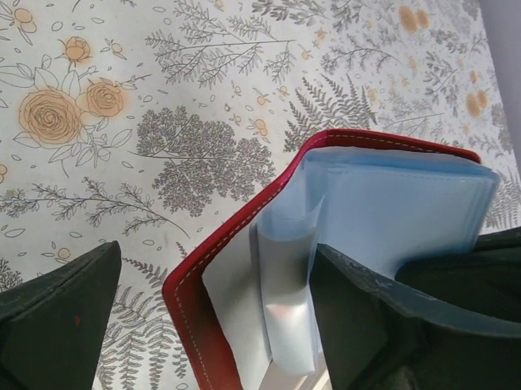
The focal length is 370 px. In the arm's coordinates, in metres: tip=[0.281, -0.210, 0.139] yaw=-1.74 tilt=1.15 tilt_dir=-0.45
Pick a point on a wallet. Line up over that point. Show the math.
Wallet: at (227, 251)
Where the gripper would land: (215, 252)
Offset right in the picture: about -0.013 m, after correcting for the viewing angle (in raw pixels, the point is right of the landing spot)
Offset up in the picture: about -0.002 m
Picture right, in the arm's axes = (cos(yaw), sin(yaw)) = (cos(-1.74), sin(-1.74)) = (-0.168, -0.986)
Picture up, in the arm's axes = (-sin(yaw), cos(yaw)) = (0.986, -0.168)
Move = offset right * picture right + offset up * picture up = -0.013 * (-0.168, -0.986) + (-0.002) * (0.986, -0.168) = (0.000, 0.013) m
New position = tip + move = (0.281, -0.210) + (0.000, 0.013) = (0.281, -0.197) m
Distance to move = sqrt(0.000^2 + 0.013^2) = 0.013 m
Lined up before the move (within 0.02 m)? 0.013 < 0.02, so yes
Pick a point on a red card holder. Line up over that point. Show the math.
Red card holder: at (185, 295)
Where the gripper would land: (215, 252)
Offset right in the picture: about -0.027 m
Offset up in the picture: about -0.016 m
Picture right, in the arm's axes = (cos(yaw), sin(yaw)) = (cos(-1.74), sin(-1.74)) = (-0.168, -0.986)
Picture up, in the arm's axes = (-sin(yaw), cos(yaw)) = (0.986, -0.168)
Move = offset right * picture right + offset up * picture up = -0.027 * (-0.168, -0.986) + (-0.016) * (0.986, -0.168) = (-0.011, 0.029) m
New position = tip + move = (0.281, -0.210) + (-0.011, 0.029) = (0.270, -0.181) m
Distance to move = sqrt((-0.011)^2 + 0.029^2) = 0.031 m
Lined up before the move (within 0.02 m)? 0.031 >= 0.02, so no
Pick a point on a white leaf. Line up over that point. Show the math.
White leaf: at (46, 80)
Where the gripper would land: (215, 252)
Offset right in the picture: about -0.061 m
Offset up in the picture: about 0.121 m
Picture right, in the arm's axes = (cos(yaw), sin(yaw)) = (cos(-1.74), sin(-1.74)) = (-0.168, -0.986)
Picture up, in the arm's axes = (-sin(yaw), cos(yaw)) = (0.986, -0.168)
Move = offset right * picture right + offset up * picture up = -0.061 * (-0.168, -0.986) + 0.121 * (0.986, -0.168) = (0.130, 0.040) m
New position = tip + move = (0.281, -0.210) + (0.130, 0.040) = (0.411, -0.170) m
Distance to move = sqrt(0.130^2 + 0.040^2) = 0.136 m
Lined up before the move (within 0.02 m)? 0.136 >= 0.02, so no
